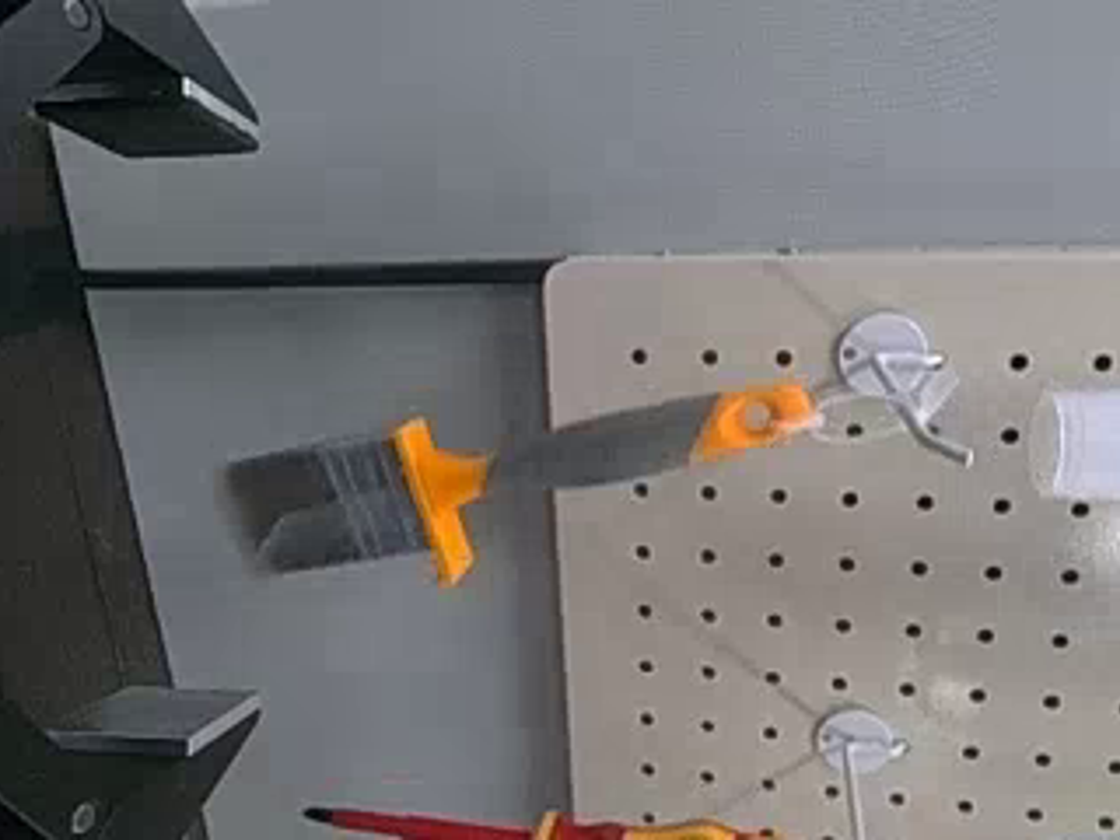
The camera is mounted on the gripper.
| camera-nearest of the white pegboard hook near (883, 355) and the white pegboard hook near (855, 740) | The white pegboard hook near (883, 355) |
